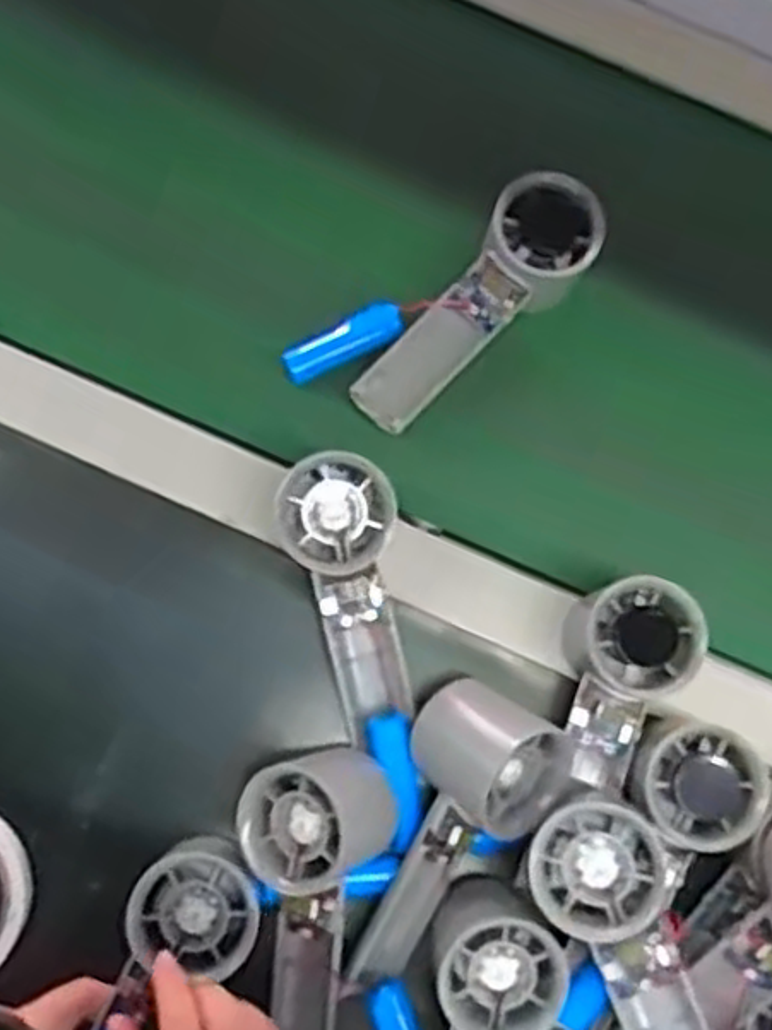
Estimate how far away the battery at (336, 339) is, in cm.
57.3
